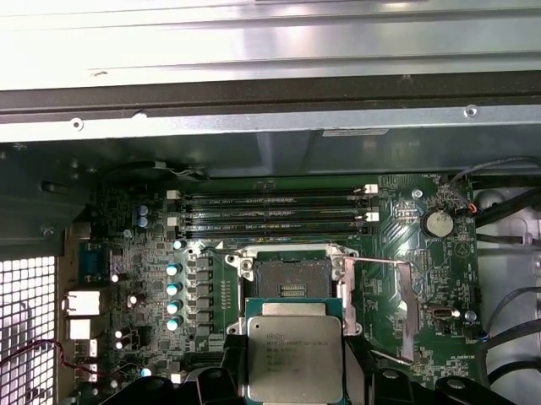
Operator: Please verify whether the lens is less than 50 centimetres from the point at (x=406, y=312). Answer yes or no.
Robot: yes
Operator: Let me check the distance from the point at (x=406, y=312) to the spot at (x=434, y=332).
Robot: 2.5 centimetres
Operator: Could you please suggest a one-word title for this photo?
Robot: Hardware
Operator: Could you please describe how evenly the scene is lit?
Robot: The lighting is uneven, with a bright area at the top and darker areas lower down, especially at the left.
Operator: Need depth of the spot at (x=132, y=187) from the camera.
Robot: 26.7 centimetres
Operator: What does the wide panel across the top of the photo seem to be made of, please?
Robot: It seems to be made of bare, silvery metal.
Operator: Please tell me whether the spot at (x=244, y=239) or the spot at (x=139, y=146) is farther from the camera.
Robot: the spot at (x=244, y=239)
